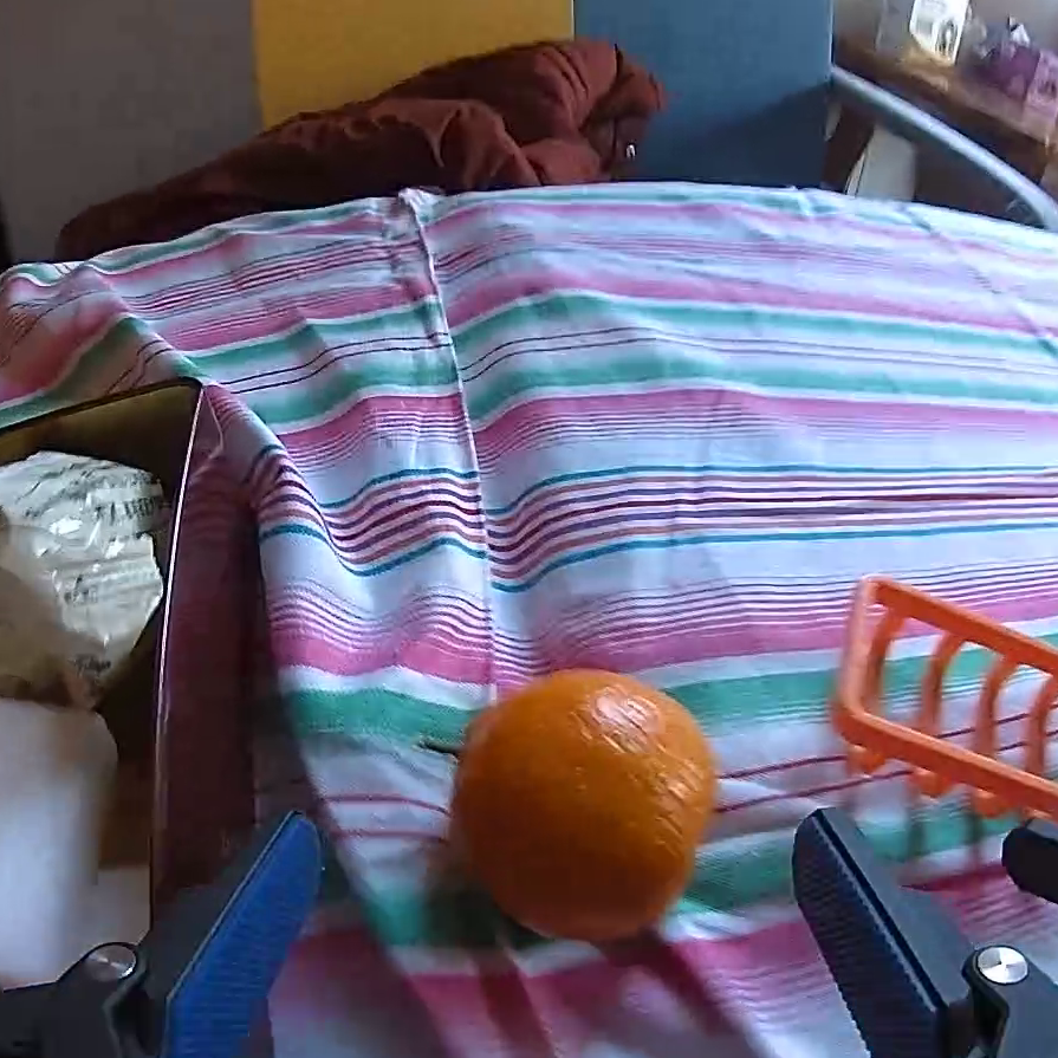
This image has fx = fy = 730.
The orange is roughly 5 cm across.
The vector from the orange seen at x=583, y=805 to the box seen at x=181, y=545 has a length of 10 cm.
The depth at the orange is 12 cm.
